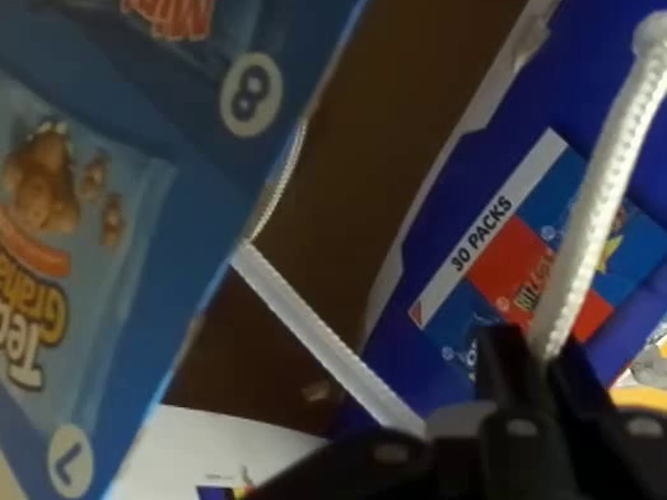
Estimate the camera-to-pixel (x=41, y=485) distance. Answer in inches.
approx. 7.5 in
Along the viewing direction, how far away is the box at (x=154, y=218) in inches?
approx. 6.8 in
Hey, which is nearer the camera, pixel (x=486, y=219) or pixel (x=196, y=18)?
pixel (x=196, y=18)
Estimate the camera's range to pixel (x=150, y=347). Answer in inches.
approx. 6.7 in
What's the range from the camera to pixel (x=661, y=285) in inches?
approx. 10.5 in
